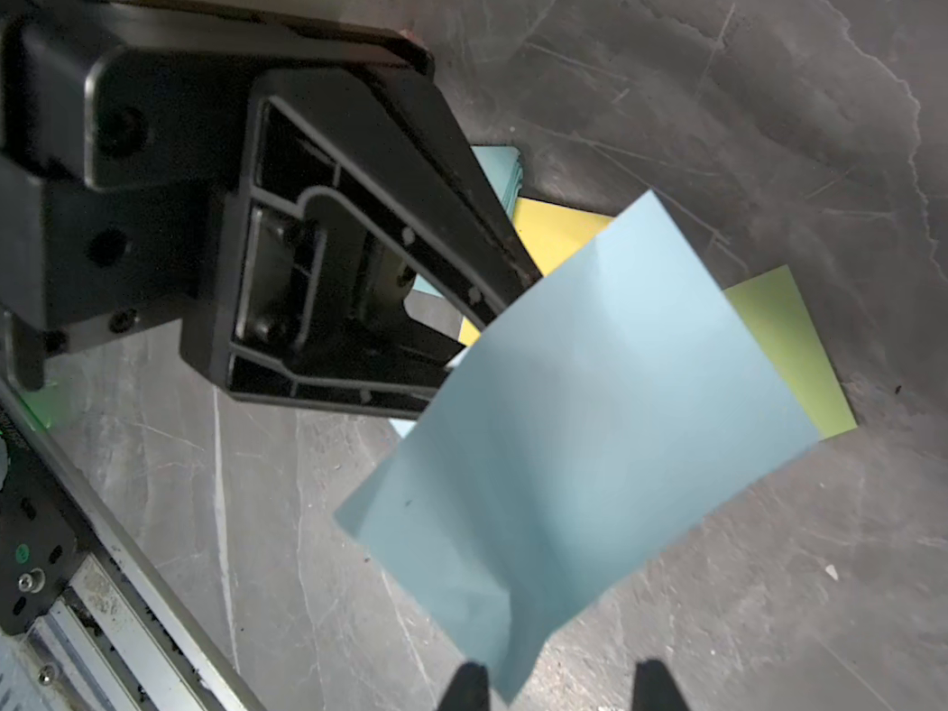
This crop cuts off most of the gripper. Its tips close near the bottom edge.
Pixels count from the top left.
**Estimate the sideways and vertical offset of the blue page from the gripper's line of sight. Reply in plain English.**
0.008 m to the right and 0.024 m up, roughly.

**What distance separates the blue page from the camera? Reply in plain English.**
Roughly 0.117 m from the viewpoint.

